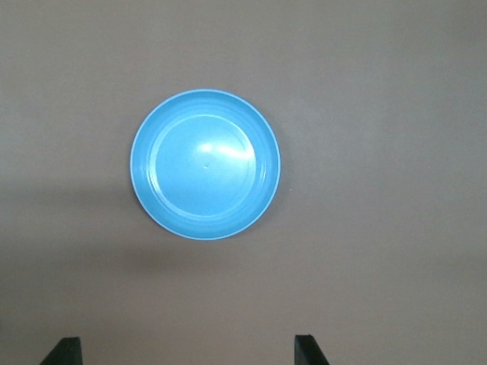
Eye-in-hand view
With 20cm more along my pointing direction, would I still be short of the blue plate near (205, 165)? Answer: yes
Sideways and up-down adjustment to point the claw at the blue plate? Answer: 0.4cm to the right; 8.1cm up
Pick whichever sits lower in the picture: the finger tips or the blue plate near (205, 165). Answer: the finger tips
